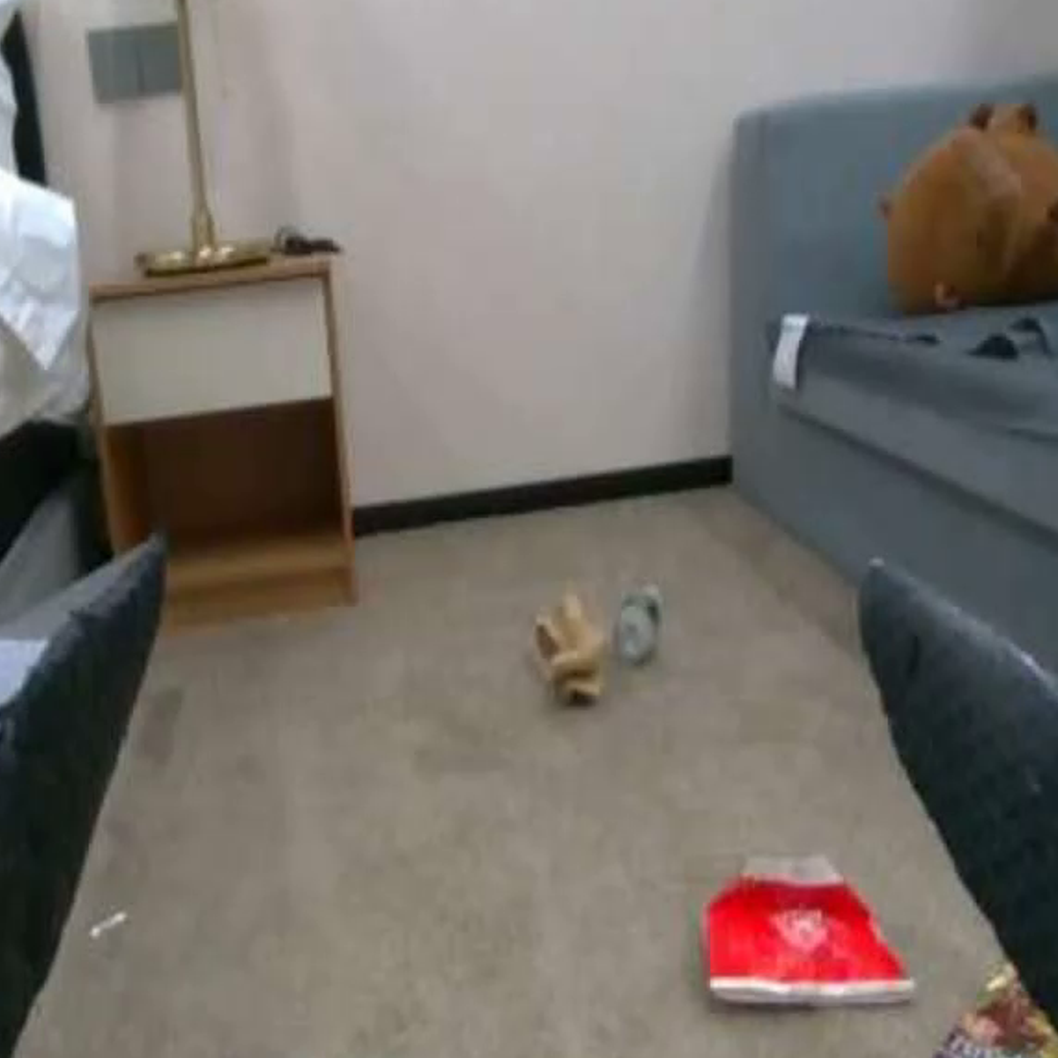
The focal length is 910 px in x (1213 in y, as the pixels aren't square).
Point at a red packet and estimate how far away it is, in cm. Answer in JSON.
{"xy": [801, 944], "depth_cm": 77.3}
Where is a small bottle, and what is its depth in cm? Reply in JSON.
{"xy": [640, 624], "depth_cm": 130.3}
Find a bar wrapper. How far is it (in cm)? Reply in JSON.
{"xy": [1007, 1053], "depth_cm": 68.9}
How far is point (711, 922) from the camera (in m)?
0.78
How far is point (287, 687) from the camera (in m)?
1.34
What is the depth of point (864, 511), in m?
1.41
